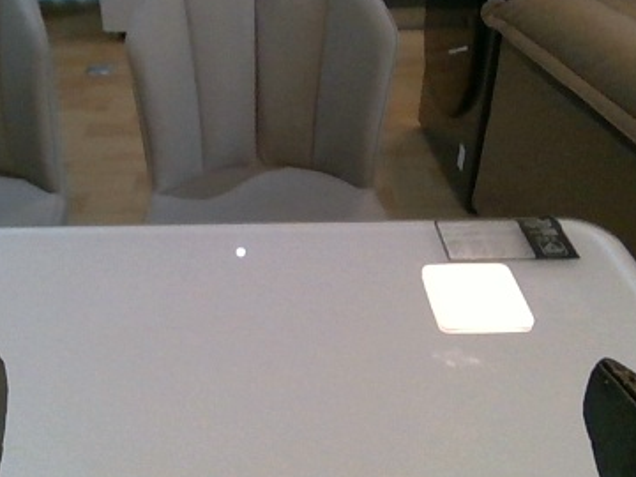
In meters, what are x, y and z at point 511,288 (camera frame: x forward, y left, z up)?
(0.717, -0.188, -0.049)

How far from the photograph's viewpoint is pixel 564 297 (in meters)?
0.71

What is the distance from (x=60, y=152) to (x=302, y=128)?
0.47 m

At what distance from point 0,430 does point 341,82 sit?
1.19 m

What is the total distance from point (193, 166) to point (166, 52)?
0.24m

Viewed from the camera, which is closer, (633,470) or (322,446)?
(633,470)

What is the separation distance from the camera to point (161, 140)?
1243 millimetres

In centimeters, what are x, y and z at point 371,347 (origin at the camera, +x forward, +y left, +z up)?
(63.6, -4.6, -9.6)

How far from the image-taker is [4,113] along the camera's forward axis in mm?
1242

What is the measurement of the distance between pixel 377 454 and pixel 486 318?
197 millimetres

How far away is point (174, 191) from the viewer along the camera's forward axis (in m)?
1.32

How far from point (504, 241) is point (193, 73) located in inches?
26.80

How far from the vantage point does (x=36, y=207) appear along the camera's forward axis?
1.27m

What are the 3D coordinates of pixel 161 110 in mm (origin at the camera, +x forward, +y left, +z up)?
(1212, 275, 225)

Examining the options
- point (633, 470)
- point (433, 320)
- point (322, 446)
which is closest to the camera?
point (633, 470)

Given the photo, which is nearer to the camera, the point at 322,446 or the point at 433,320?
the point at 322,446

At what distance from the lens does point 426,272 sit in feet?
2.40

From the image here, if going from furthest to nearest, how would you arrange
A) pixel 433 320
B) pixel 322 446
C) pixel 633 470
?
pixel 433 320
pixel 322 446
pixel 633 470

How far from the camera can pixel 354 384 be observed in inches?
23.57

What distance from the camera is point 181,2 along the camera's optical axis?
116.4 centimetres

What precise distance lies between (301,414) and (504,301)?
247 mm

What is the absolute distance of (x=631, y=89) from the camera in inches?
50.41
